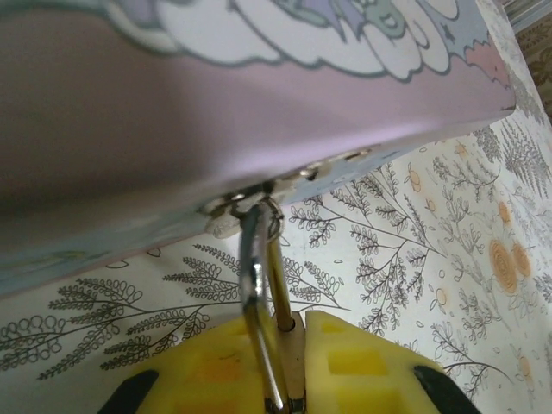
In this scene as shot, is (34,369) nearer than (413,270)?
Yes

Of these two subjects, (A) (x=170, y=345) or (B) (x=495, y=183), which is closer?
(A) (x=170, y=345)

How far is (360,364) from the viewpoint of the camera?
73 mm

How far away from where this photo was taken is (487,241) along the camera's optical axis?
0.237 metres

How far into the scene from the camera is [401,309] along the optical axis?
0.510 feet

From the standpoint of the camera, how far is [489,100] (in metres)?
0.073

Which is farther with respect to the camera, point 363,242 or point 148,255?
point 363,242

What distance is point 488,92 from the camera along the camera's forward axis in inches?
2.92

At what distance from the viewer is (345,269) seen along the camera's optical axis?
0.462 ft

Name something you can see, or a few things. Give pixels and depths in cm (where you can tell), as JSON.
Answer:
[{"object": "small brass padlock", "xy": [297, 362], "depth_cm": 7.8}, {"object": "blue-grey tin box", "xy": [259, 103]}]

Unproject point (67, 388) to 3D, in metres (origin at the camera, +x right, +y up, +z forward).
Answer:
(-0.048, -0.041, 0.075)

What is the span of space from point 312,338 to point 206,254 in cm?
4.5

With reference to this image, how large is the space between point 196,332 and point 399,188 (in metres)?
0.137

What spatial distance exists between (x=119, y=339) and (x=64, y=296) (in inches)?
0.67

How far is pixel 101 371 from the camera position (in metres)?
0.080

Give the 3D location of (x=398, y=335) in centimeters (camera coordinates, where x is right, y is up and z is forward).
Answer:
(5.3, -5.7, 14.9)

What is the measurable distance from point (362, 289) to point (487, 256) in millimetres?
138

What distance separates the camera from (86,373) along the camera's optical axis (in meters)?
0.078
